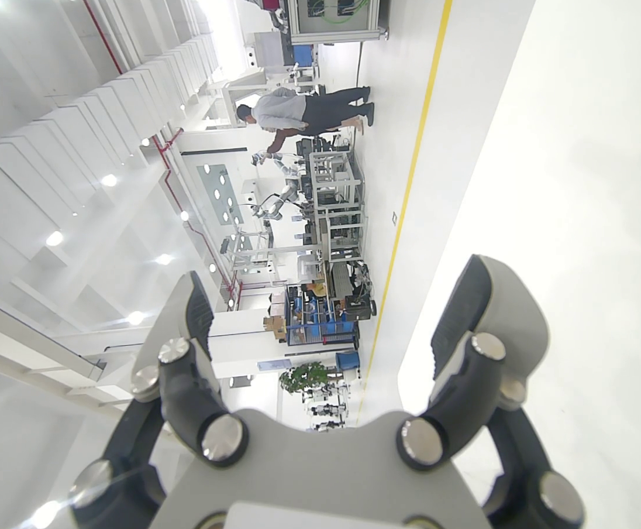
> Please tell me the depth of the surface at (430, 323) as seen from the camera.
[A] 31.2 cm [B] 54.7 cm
B
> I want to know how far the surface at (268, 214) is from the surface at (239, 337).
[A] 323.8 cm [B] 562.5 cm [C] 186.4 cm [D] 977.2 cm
A
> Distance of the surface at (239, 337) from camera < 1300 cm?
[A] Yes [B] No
A
